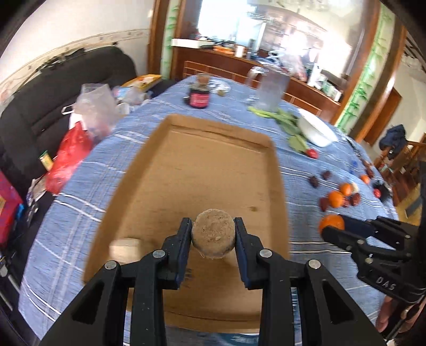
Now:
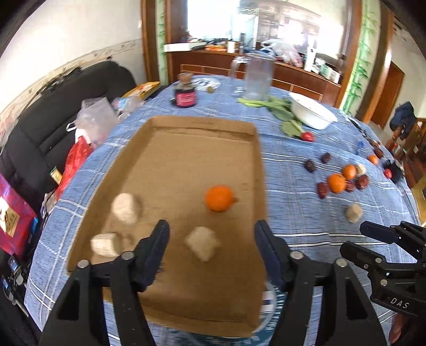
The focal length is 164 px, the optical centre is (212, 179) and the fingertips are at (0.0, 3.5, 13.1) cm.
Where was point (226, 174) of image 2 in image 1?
[243, 183]
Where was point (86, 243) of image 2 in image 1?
[102, 248]
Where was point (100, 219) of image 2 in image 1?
[116, 221]
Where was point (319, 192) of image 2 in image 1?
[321, 206]
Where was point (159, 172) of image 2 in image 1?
[177, 173]
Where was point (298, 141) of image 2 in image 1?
[304, 157]
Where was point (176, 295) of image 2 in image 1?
[189, 297]
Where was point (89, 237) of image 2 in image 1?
[106, 242]
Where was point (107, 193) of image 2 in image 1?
[124, 193]
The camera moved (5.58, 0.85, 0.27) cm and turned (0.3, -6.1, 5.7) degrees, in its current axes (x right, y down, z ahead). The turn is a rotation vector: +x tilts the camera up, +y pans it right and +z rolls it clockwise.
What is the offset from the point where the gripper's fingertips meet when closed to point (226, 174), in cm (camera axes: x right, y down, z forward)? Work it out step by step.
In image 1: (243, 183)
Lens distortion: small
Corrected for the turn = (243, 183) rotated by (-0.3, 6.1, -5.7) degrees = (262, 180)
Parallax in x = 262 - 226 = 36 px
Pixels from centre = 262 - 212 = 50 px
Depth = (focal length * move right - pixels from centre * move ahead) / parallax = (164 * 5.58 - 50 * 0.27) / 36 = (915.12 - 13.5) / 36 = 901.62 / 36 = 25.0 cm
Right of the camera ≈ 2.2 cm
Down from the camera ≈ -0.6 cm
From the fingertips = (right, down, depth) - fingertips = (2.2, -0.6, 25.0) - (0.0, 3.5, 13.1) = (2.2, -4.1, 11.9) cm
Would closing now pinch that exact spot? no
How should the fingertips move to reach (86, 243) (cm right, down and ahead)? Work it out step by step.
In image 1: (102, 248)
Lens distortion: too large to triangulate
Depth ≈ 14.4 cm
Right of the camera ≈ -15.3 cm
Down from the camera ≈ 7.8 cm
From the fingertips = (right, down, depth) - fingertips = (-15.3, 7.8, 14.4) - (0.0, 3.5, 13.1) = (-15.3, 4.3, 1.3) cm
Would closing now pinch that exact spot? no
